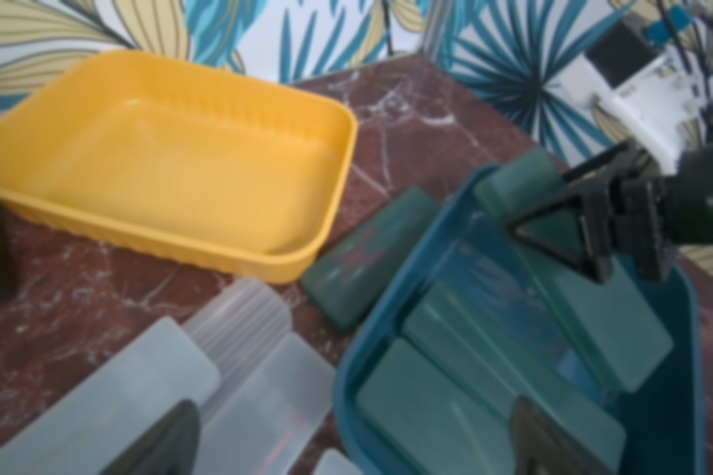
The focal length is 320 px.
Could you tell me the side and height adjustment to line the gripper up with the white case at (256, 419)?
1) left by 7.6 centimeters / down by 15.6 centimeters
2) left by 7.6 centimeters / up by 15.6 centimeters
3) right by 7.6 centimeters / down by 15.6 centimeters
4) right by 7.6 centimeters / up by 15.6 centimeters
1
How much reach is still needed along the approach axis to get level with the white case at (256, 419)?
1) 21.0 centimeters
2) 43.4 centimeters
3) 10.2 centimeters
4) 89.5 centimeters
3
